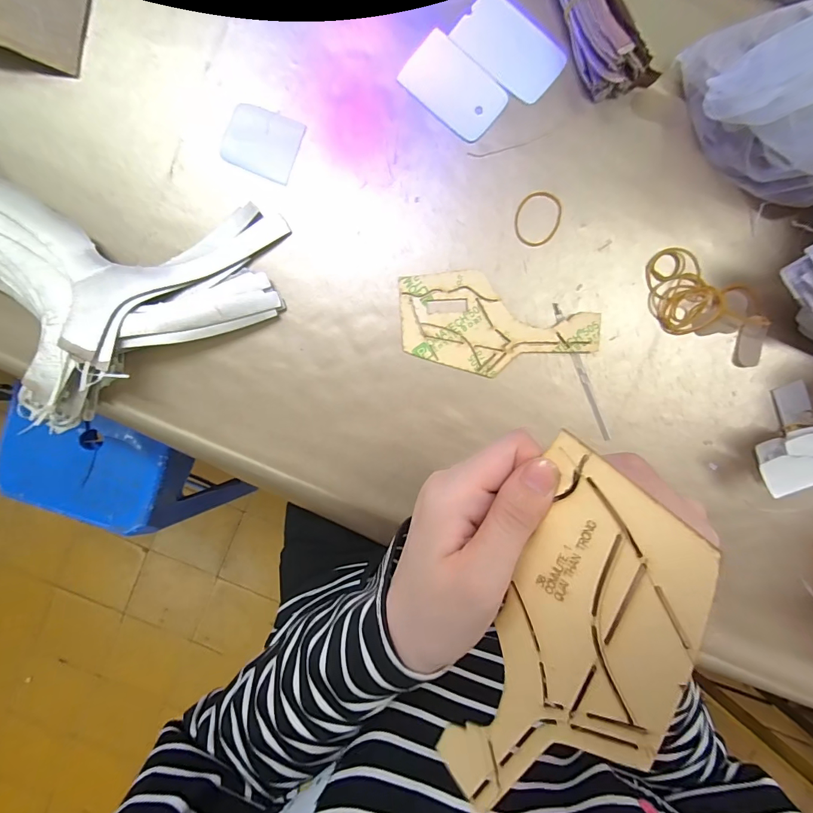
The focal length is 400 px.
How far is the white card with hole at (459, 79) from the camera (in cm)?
33.3
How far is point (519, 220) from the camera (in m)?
0.339
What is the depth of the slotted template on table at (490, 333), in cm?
34.5
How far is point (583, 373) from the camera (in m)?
0.347
